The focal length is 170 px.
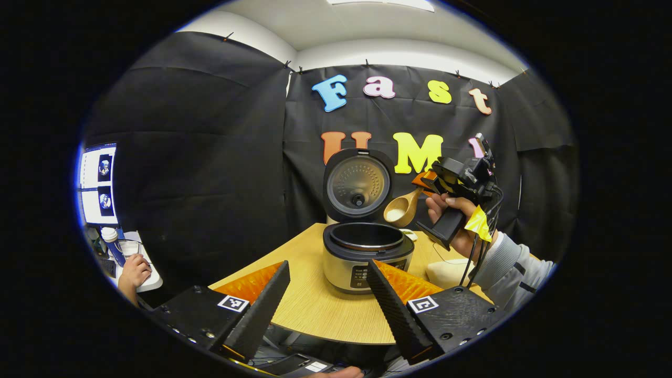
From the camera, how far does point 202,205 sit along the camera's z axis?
0.612m

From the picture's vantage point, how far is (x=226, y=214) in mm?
724

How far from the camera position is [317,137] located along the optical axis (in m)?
1.048

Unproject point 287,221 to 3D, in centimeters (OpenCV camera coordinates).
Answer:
(-32.6, 23.7, 110.5)

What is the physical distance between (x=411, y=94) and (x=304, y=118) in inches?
30.46

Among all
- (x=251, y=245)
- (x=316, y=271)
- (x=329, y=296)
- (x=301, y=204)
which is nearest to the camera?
(x=329, y=296)

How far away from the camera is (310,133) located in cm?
104.5

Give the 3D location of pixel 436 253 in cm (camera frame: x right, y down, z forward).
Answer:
(38.5, 27.1, 51.6)

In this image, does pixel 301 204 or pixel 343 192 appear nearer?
pixel 343 192

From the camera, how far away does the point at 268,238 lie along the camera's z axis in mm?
962

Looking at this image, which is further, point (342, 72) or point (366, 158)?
point (342, 72)

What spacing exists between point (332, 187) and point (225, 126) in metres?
0.687

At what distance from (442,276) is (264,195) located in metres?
0.973

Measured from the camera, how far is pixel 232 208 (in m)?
0.757

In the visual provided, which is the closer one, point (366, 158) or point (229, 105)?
point (366, 158)

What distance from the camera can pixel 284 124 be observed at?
1046 mm

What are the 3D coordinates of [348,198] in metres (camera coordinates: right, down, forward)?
(0.041, 0.024, 0.532)

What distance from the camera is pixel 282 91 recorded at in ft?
3.135

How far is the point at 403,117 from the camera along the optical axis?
0.925 meters

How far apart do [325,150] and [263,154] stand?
0.390m

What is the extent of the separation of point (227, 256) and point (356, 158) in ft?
2.813

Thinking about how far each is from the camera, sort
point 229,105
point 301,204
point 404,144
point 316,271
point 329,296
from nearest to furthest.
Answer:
point 329,296
point 316,271
point 229,105
point 404,144
point 301,204

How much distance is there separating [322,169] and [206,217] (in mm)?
754
